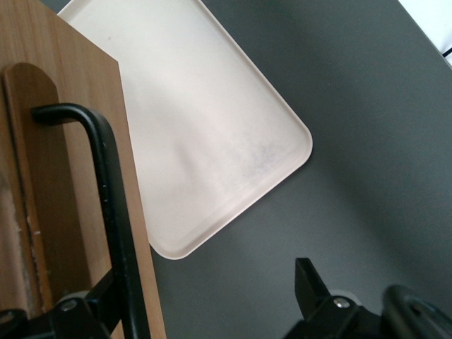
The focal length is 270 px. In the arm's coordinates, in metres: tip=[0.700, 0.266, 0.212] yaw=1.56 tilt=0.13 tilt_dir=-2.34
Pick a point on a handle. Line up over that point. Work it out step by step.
Handle: pixel (113, 212)
Going straight down, the gripper lands at: (238, 201)
Error right in the image ≈ -0.034 m
Error up in the image ≈ 0.038 m, ignoring height (the point only appears below the landing spot because of the viewpoint)
Image right, in the arm's axes = (cos(yaw), sin(yaw)) = (cos(1.56), sin(1.56)) = (0.011, 1.000)
Image up, in the arm's axes = (-sin(yaw), cos(yaw)) = (-1.000, 0.011)
Move = error right × image right + error up × image up = -0.034 × (0.011, 1.000) + 0.038 × (-1.000, 0.011) = (-0.038, -0.034) m
Goal = tip + move = (0.700, 0.266) + (-0.038, -0.034) = (0.662, 0.232) m
Length of the move = √((-0.038)² + (-0.034)²) = 0.051 m
Lined up already (within 0.02 m)? 0.051 ≥ 0.02, so no
